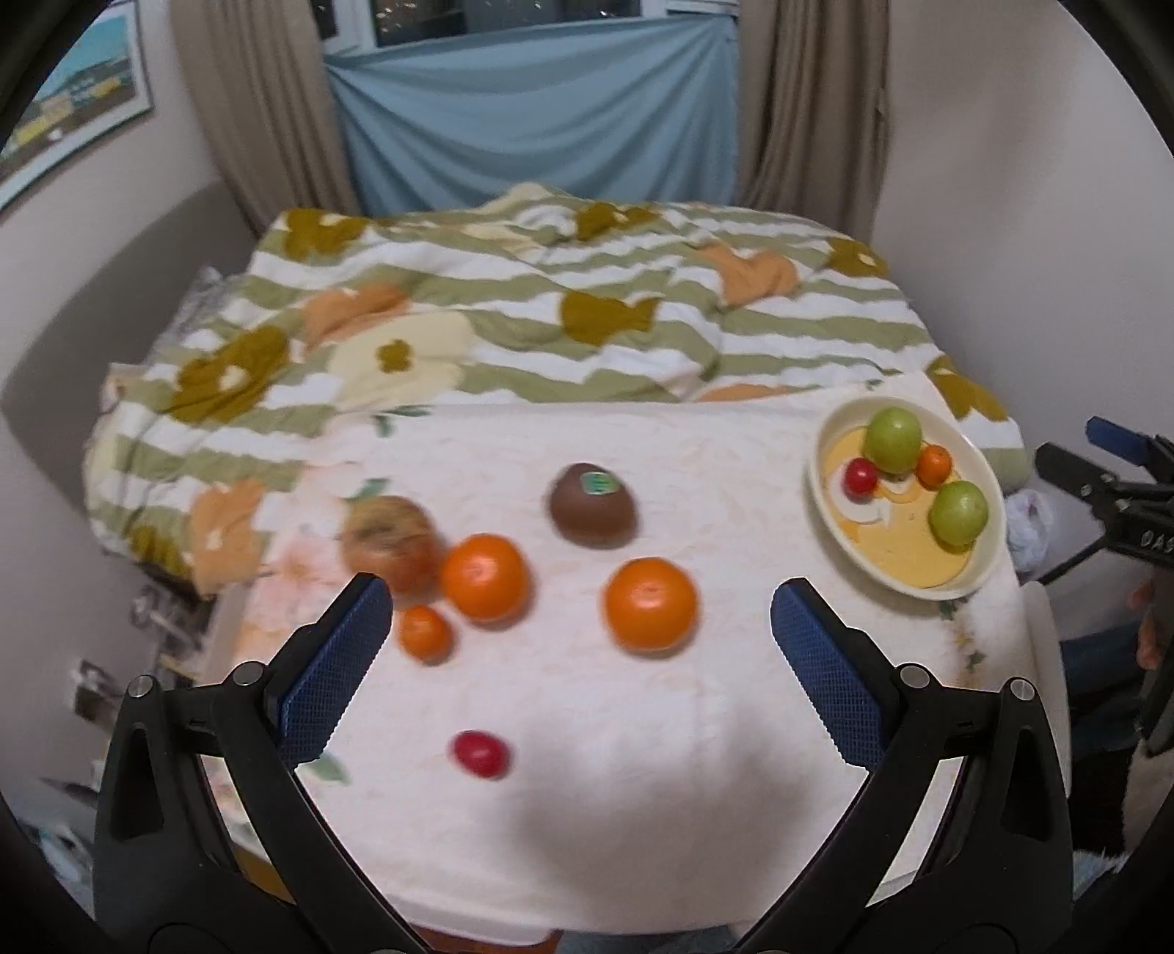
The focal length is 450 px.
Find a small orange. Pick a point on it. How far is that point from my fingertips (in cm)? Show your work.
Where the fingertips would meet: pixel (582, 568), depth ≈ 13.1 cm
Small orange: pixel (650, 597), depth ≈ 24.2 cm
Ahead = object depth - fingertip depth = 24.2 - 13.1 = 11.1 cm
Right of the fingertips ≈ 3.8 cm
Down from the fingertips ≈ 4.8 cm
Total distance = √(ahead² + right² + down²) = √(11.1² + 3.8² + 4.8²) = 12.7 cm
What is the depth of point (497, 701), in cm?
24.9
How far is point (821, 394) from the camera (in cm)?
41.2
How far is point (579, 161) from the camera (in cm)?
126.2
